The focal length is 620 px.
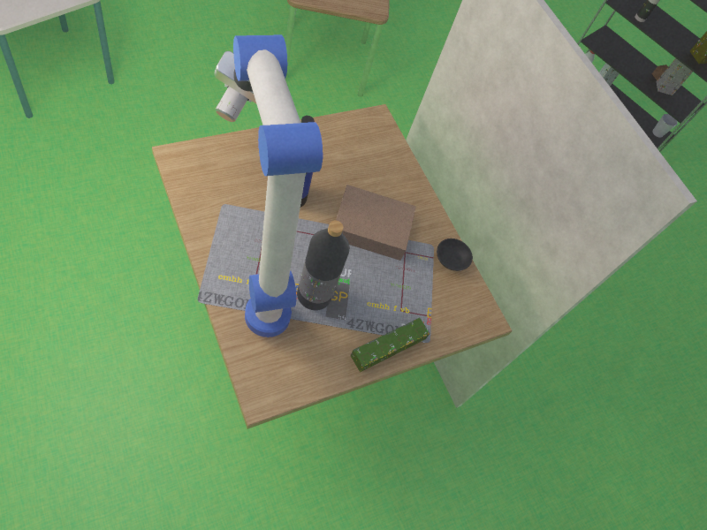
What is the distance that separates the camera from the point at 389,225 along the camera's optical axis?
1624 millimetres

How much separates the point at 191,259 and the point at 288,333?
1.000 feet

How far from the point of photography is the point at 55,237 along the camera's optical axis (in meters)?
2.361

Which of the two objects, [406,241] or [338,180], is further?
[338,180]

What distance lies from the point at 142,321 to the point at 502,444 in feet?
4.596

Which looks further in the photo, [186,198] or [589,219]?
[186,198]

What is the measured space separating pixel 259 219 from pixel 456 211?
0.680m

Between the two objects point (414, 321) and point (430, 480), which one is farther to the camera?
point (430, 480)

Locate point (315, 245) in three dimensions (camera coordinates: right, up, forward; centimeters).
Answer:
(-8.2, 4.2, 132.2)

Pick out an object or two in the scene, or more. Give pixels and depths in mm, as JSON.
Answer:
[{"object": "bowl", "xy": [454, 254], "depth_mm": 1684}, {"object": "box", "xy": [389, 344], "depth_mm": 1473}, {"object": "bottle", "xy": [323, 267], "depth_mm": 1340}]

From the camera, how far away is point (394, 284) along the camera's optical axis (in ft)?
5.258

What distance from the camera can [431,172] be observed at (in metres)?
2.060

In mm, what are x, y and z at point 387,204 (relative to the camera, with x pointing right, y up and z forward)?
(91, 162, 1658)

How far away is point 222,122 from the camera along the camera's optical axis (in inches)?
110.07

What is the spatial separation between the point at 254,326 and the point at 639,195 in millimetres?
886

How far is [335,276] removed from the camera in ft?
4.543

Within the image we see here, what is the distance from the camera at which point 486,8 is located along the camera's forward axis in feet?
5.238

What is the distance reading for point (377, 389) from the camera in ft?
7.591
